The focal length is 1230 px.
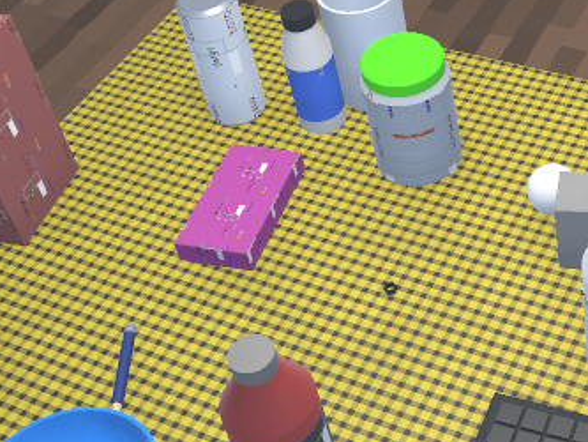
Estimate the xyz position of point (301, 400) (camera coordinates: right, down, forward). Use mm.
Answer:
(5, 112, 788)

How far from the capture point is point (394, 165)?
104.7 cm

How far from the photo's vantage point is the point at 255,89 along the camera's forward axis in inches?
45.23

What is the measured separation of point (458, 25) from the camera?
2.354 metres

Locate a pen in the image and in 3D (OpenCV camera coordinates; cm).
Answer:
(124, 366), at (-12.9, 11.1, 98.2)

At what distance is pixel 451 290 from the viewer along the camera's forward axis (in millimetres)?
976

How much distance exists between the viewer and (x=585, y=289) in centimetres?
80.7

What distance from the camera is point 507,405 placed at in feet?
2.856

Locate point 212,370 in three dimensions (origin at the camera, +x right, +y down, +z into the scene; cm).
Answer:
(-6.1, 11.4, 97.3)

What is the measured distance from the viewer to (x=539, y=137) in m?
1.076

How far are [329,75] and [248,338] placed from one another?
0.379 m

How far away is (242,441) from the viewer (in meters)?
0.791

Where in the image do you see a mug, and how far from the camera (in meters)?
(359, 25), 1.074 meters

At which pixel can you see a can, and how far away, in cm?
(221, 52), 110.3 cm
